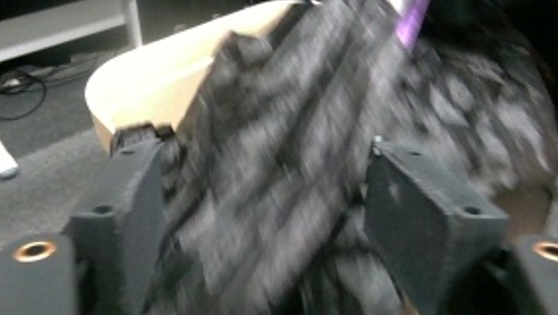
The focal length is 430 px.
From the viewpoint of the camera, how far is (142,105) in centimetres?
22.4

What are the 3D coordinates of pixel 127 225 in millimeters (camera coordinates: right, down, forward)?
(-26, 12, 70)

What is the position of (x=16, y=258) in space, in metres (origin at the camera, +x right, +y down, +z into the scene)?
(-0.039, 0.015, 0.060)

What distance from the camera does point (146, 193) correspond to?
3.38 inches

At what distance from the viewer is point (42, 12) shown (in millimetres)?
1591

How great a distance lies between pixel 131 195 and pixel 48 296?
0.03 meters

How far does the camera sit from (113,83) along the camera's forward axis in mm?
204

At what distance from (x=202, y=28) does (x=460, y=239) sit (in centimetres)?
19.7

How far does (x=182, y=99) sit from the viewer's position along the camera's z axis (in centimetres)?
24.4

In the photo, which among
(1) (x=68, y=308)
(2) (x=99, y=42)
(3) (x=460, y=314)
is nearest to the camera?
(1) (x=68, y=308)

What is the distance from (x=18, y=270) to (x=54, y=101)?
1972mm

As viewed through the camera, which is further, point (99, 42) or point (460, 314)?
point (99, 42)

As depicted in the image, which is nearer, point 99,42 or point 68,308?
point 68,308

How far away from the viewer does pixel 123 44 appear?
2.14 meters

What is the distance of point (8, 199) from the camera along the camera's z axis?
1315mm

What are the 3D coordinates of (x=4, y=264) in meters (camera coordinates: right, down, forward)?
(-0.040, 0.016, 0.058)

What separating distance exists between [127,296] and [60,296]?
0.02 metres

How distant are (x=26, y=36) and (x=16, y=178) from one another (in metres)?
0.59

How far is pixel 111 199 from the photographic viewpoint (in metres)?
0.07

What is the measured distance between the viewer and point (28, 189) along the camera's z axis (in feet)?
4.44

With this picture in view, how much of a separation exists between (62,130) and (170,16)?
963mm

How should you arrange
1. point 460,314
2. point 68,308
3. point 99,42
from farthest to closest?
point 99,42, point 460,314, point 68,308
